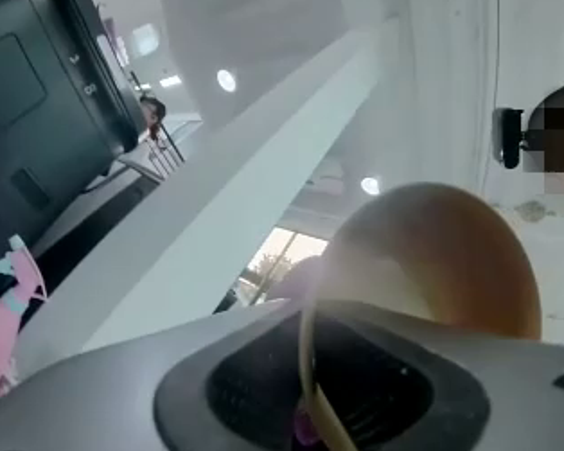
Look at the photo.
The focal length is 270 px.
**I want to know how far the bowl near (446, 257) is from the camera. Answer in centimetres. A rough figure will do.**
13

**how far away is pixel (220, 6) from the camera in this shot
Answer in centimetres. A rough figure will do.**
263

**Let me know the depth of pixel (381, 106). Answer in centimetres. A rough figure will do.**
186

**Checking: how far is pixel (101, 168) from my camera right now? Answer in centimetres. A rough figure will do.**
67

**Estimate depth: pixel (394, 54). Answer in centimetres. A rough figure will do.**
137

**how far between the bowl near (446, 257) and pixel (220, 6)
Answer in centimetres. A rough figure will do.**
376

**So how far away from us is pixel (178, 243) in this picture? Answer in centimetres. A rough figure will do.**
53

